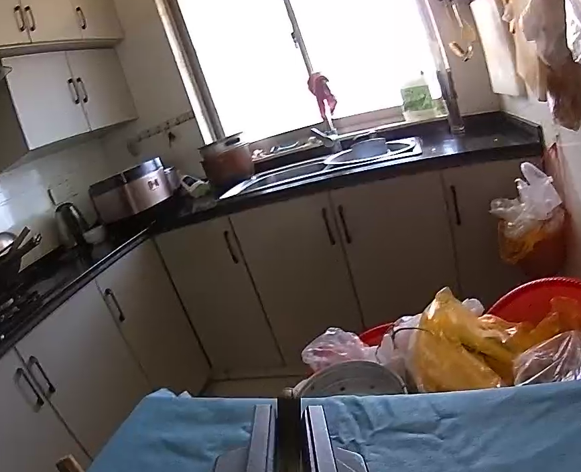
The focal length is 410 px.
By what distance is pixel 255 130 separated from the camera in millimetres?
1997

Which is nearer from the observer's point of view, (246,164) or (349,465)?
(349,465)

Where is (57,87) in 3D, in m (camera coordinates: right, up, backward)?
(-0.980, 0.688, -1.497)

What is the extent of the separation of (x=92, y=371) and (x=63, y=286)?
284 mm

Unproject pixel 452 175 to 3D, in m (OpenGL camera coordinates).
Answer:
(0.487, 0.199, -1.183)

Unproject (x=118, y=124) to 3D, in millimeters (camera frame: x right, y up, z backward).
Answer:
(-839, 584, -1875)

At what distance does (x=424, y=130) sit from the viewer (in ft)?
5.380

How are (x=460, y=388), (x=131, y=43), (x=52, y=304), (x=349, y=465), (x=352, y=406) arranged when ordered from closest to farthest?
(x=349, y=465), (x=352, y=406), (x=460, y=388), (x=52, y=304), (x=131, y=43)

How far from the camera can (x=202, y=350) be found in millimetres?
1739

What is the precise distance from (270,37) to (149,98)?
672 mm

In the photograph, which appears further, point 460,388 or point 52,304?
point 52,304

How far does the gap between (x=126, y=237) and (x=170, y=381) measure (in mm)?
592

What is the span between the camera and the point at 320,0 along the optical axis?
1661 mm

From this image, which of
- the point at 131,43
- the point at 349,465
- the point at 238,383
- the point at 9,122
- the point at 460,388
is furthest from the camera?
the point at 131,43

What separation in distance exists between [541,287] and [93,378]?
1.260 meters

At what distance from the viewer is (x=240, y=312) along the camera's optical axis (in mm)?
1604

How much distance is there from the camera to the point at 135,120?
2.001m

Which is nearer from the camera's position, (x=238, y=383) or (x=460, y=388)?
(x=460, y=388)

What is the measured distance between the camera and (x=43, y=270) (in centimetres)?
149.3

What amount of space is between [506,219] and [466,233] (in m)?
0.221

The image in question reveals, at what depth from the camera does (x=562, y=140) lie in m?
0.871

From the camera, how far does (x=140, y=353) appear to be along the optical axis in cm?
137.1

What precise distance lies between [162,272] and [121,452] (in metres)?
1.200
